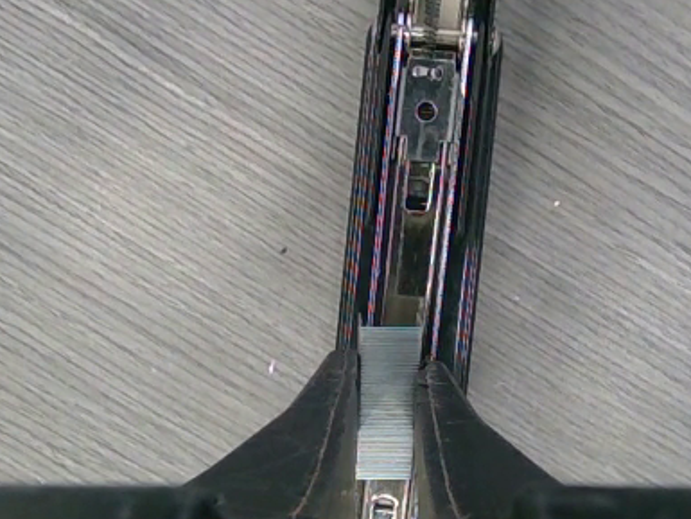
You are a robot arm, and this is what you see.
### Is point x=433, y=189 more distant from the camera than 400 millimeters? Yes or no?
no

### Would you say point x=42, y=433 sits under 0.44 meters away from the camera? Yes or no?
yes

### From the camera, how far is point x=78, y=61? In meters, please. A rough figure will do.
0.18 meters

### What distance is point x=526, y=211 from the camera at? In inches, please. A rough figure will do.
7 inches

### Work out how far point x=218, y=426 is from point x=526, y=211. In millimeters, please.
101 millimeters

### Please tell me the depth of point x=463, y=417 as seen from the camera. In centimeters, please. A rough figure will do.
11 centimeters

